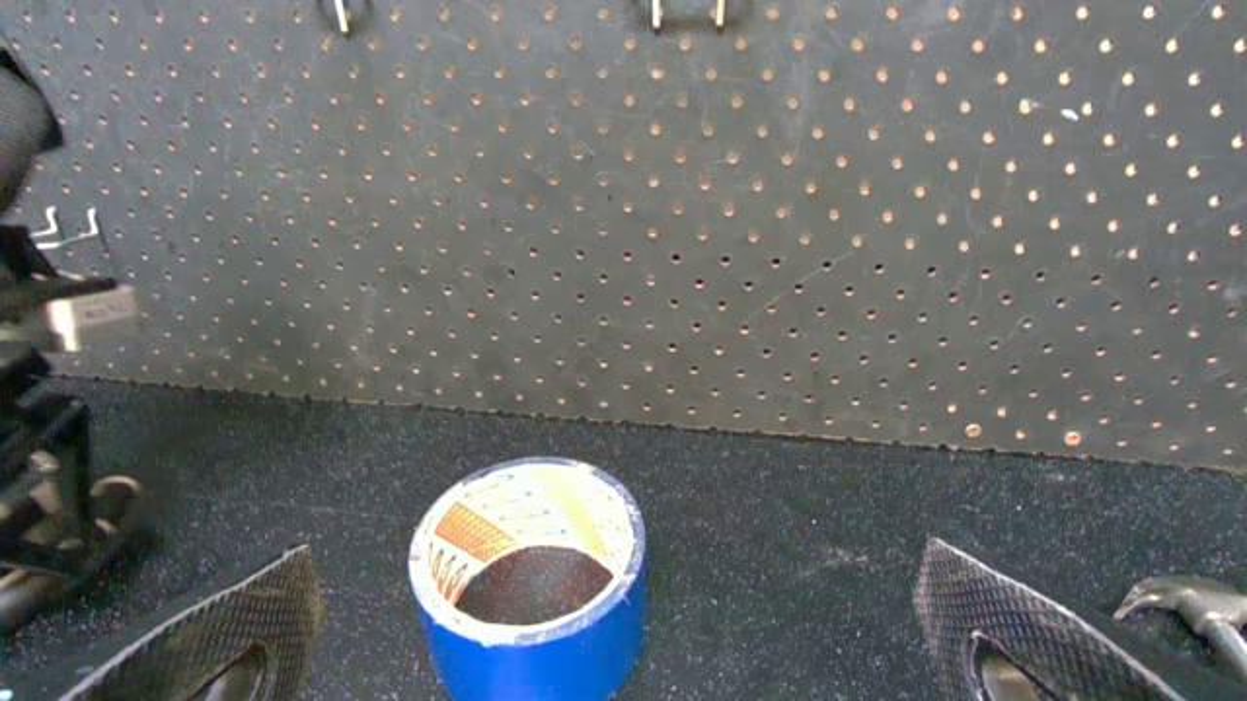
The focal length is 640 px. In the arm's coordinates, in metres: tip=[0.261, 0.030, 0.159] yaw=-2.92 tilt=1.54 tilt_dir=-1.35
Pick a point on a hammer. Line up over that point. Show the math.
Hammer: at (1205, 602)
Spot straight below the gripper: below the picture
Offset right in the picture ≈ 0.235 m
Offset up in the picture ≈ 0.106 m
Picture right, in the arm's axes = (cos(yaw), sin(yaw)) = (cos(-2.92), sin(-2.92)) = (-0.976, -0.220)
Picture up, in the arm's axes = (-sin(yaw), cos(yaw)) = (0.220, -0.976)
Move = offset right · picture right + offset up · picture up = 0.235 · (-0.976, -0.220) + 0.106 · (0.220, -0.976) = (-0.206, -0.155) m
New position = tip + move = (0.261, 0.030) + (-0.206, -0.155) = (0.055, -0.125) m
Length of the move = √((-0.206)² + (-0.155)²) = 0.258 m
Lined up already (within 0.02 m)? 0.258 ≥ 0.02, so no
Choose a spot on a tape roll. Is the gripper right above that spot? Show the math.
Tape roll: at (527, 561)
Spot straight below the gripper: below the picture
Offset right in the picture ≈ -0.046 m
Offset up in the picture ≈ 0.136 m
Picture right, in the arm's axes = (cos(yaw), sin(yaw)) = (cos(-2.92), sin(-2.92)) = (-0.976, -0.220)
Picture up, in the arm's axes = (-sin(yaw), cos(yaw)) = (0.220, -0.976)
Move = offset right · picture right + offset up · picture up = -0.046 · (-0.976, -0.220) + 0.136 · (0.220, -0.976) = (0.075, -0.123) m
New position = tip + move = (0.261, 0.030) + (0.075, -0.123) = (0.336, -0.093) m
Length of the move = √(0.075² + (-0.123)²) = 0.144 m
Lined up (within 0.02 m)? 0.144 ≥ 0.02, so no
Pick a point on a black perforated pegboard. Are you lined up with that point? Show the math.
Black perforated pegboard: at (854, 221)
Spot straight below the gripper: below the picture
Offset right in the picture ≈ 0.110 m
Offset up in the picture ≈ 0.234 m
Picture right, in the arm's axes = (cos(yaw), sin(yaw)) = (cos(-2.92), sin(-2.92)) = (-0.976, -0.220)
Picture up, in the arm's axes = (-sin(yaw), cos(yaw)) = (0.220, -0.976)
Move = offset right · picture right + offset up · picture up = 0.110 · (-0.976, -0.220) + 0.234 · (0.220, -0.976) = (-0.056, -0.253) m
New position = tip + move = (0.261, 0.030) + (-0.056, -0.253) = (0.205, -0.223) m
Length of the move = √((-0.056)² + (-0.253)²) = 0.259 m
Lined up (within 0.02 m)? 0.259 ≥ 0.02, so no
